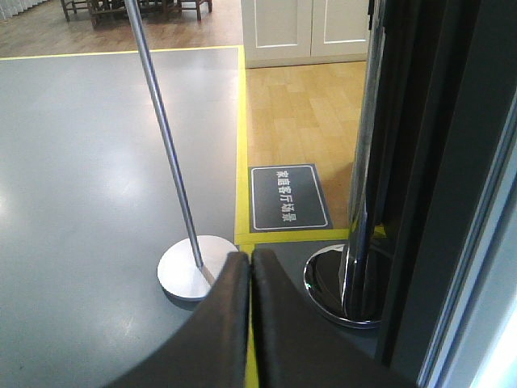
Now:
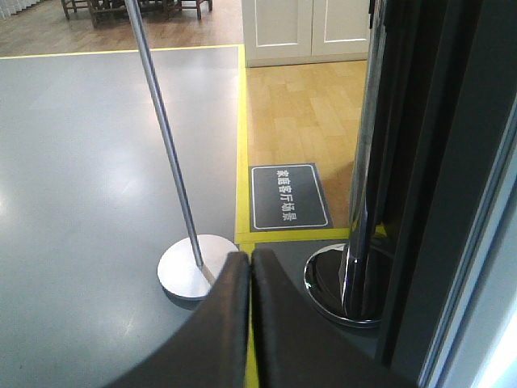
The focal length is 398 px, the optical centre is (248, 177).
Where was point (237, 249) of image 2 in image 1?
[237, 249]
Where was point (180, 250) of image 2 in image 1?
[180, 250]
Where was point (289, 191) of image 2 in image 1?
[289, 192]
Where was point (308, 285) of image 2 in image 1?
[308, 286]
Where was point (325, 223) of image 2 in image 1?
[325, 224]
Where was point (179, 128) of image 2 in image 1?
[179, 129]
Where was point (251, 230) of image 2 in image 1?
[251, 231]
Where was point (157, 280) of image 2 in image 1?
[157, 280]
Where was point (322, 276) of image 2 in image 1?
[322, 276]
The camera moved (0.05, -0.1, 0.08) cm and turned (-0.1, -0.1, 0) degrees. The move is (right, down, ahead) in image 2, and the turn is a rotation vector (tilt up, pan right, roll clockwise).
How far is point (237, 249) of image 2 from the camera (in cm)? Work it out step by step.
Match in image 1: (237, 249)
Lens distortion: small
Without the rotation = (237, 249) rotated by (0.1, 0.1, 0) degrees = (238, 248)
Disparity in x = 238 - 237 = 1 px, too small to triangulate
Estimated depth ≈ 132.8 cm
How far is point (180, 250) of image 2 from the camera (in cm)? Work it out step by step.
Match in image 1: (180, 250)
Lens distortion: small
Without the rotation = (180, 250) rotated by (0.1, 0.1, 0) degrees = (181, 249)
Disparity in x = 181 - 180 = 1 px, too small to triangulate
Estimated depth ≈ 132.0 cm
